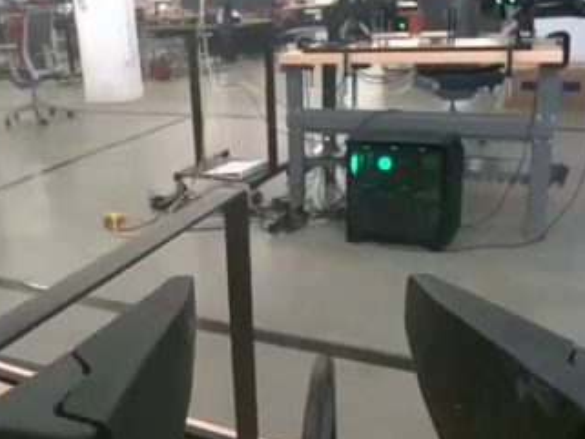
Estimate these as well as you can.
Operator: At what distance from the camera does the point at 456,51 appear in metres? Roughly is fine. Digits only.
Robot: 2.5
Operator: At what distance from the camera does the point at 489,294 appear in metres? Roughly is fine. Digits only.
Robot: 2.3
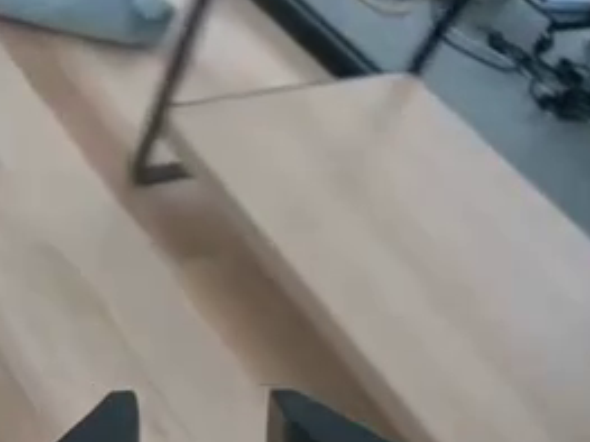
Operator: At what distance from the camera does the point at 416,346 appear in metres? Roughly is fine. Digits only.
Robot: 0.3
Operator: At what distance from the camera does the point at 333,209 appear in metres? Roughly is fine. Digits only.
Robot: 0.4
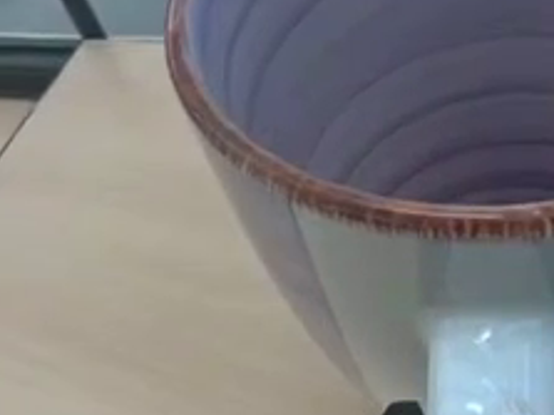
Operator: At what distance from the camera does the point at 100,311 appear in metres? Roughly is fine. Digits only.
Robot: 0.2
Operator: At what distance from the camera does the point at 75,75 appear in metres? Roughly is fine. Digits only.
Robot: 0.3
